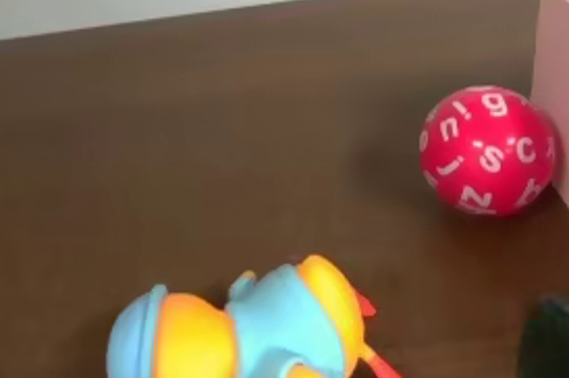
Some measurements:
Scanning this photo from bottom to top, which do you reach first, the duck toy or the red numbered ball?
the duck toy
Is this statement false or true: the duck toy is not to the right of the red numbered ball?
true
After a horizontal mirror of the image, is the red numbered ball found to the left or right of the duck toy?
left
